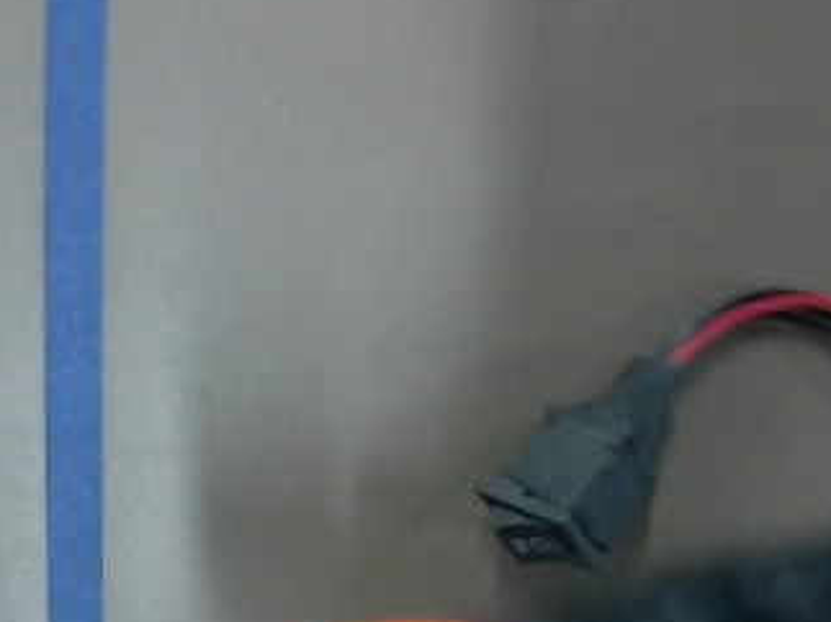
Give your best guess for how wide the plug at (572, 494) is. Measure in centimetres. 2.2 centimetres
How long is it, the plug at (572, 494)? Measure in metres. Looks like 0.041 metres.
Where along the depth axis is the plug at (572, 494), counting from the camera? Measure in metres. The camera is 0.188 metres from the plug at (572, 494).
